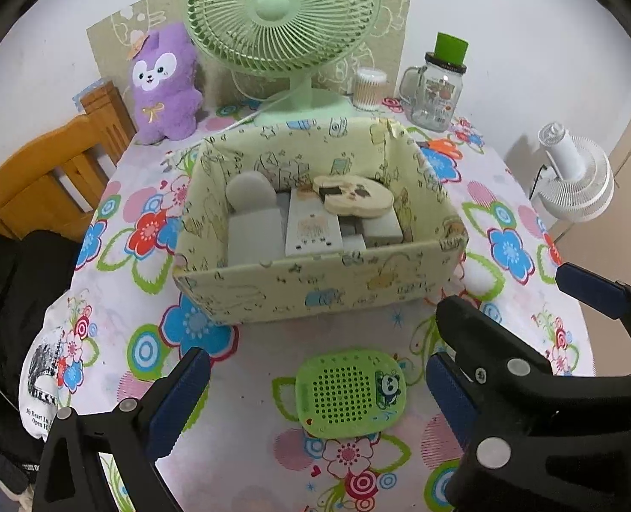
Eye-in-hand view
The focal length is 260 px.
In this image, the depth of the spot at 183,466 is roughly 15.3 cm.
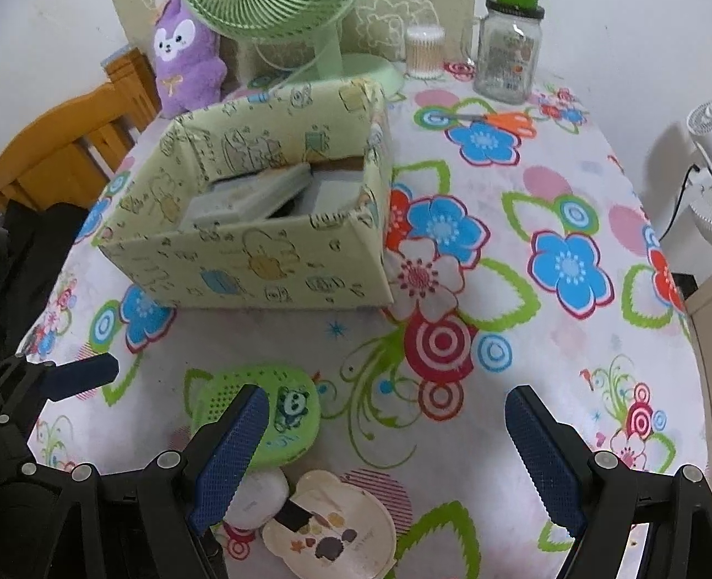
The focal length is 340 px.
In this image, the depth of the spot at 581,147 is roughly 31.1 cm.
